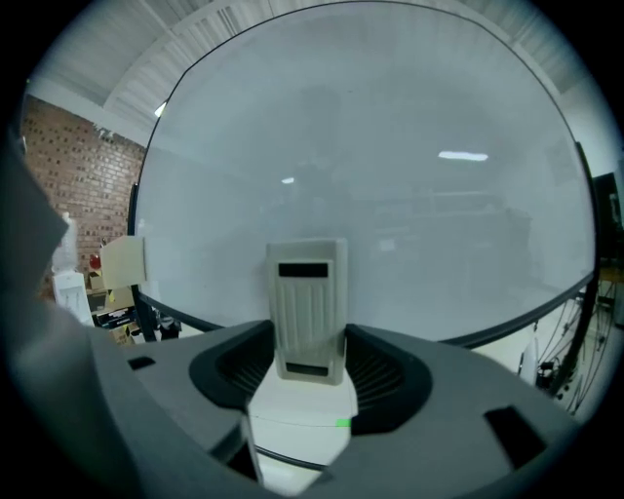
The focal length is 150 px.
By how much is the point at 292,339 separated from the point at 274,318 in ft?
0.060

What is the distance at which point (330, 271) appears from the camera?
0.276 ft

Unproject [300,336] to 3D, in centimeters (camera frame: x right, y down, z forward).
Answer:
(-0.6, 5.7, 8.4)

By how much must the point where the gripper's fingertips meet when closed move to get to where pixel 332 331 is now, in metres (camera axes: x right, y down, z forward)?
(0.021, -0.001, -0.025)

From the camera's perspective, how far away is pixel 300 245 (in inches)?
3.49

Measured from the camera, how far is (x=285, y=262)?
8.8 centimetres

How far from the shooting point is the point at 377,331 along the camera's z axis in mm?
71

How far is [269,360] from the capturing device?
8.4cm

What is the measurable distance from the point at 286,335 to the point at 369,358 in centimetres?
5.2

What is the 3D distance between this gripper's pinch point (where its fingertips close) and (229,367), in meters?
0.064

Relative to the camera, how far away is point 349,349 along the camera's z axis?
8.0 cm

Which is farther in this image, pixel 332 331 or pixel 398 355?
pixel 332 331

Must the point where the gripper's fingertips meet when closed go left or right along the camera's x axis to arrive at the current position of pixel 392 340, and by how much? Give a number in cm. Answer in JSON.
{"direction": "right", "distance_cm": 4.6}

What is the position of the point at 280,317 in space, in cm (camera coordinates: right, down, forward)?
(-1.9, 4.5, 8.8)

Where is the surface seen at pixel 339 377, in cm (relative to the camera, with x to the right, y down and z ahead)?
(2.0, 9.0, 7.9)

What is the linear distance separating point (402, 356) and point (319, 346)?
51 millimetres

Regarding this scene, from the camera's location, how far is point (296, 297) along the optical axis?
0.086 m

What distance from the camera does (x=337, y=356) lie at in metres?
0.080

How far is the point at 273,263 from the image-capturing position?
0.292 feet

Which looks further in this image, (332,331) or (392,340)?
(332,331)

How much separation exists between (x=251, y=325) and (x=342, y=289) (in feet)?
0.199

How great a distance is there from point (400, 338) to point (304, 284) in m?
0.059
